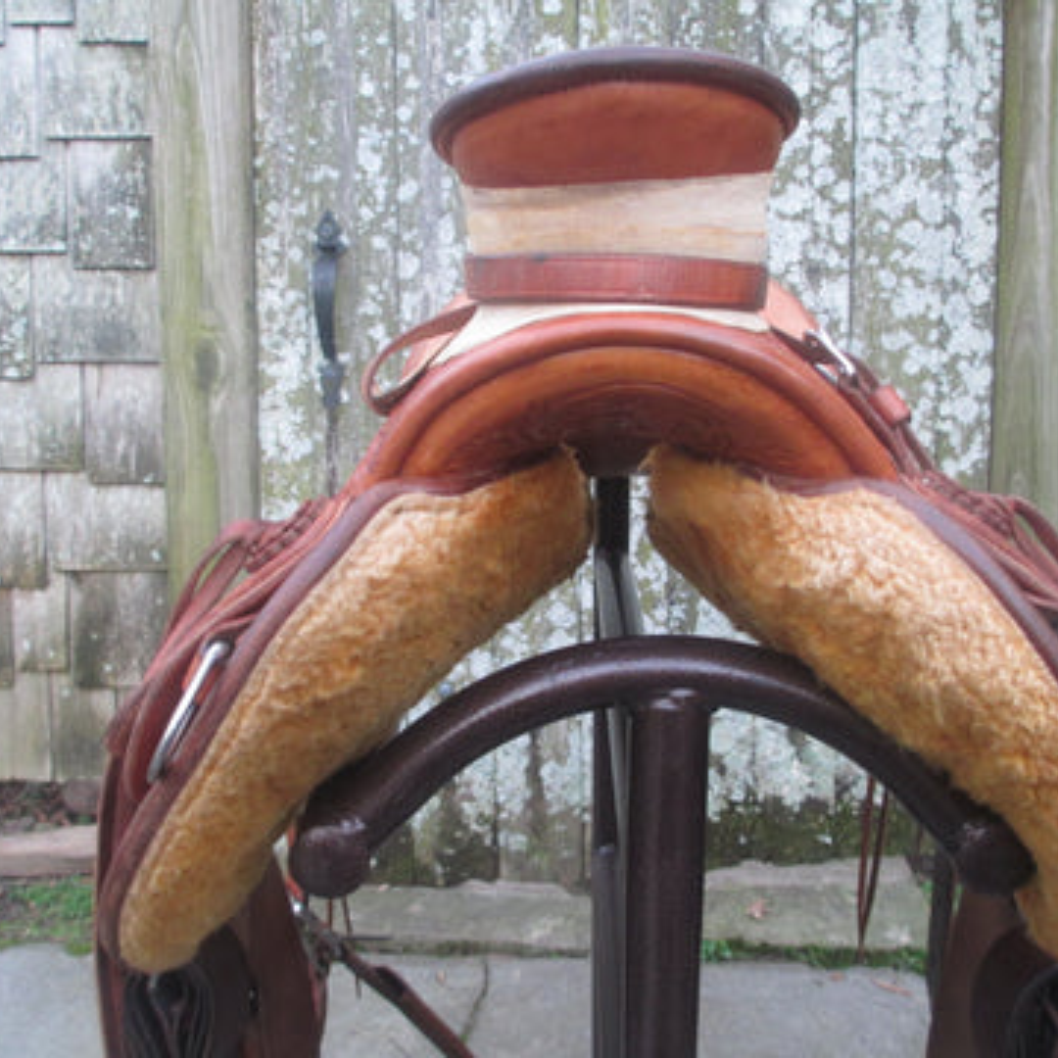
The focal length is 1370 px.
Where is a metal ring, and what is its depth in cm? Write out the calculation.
Pixel: (186, 709)
Opposite edges: (148, 783), (218, 642)
Apparent size = √((218 - 148)² + (783 - 642)²) = 157 px
Real size ≈ 7.9 cm
Distance = focal length × real size / apparent size = 1370 × 7.9 / 157 = 68.9 cm
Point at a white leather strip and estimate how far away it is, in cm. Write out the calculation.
Pixel: (527, 315)
Opposite edges: (451, 339), (756, 312)
Apparent size = √((756 - 451)² + (339 - 312)²) = 306 px
Real size ≈ 16.3 cm
Distance = focal length × real size / apparent size = 1370 × 16.3 / 306 = 73.0 cm
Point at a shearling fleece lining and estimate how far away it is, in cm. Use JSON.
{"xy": [921, 674], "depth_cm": 65.3}
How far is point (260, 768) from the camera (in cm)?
68.0
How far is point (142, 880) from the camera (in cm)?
69.8
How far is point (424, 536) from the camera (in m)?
0.671
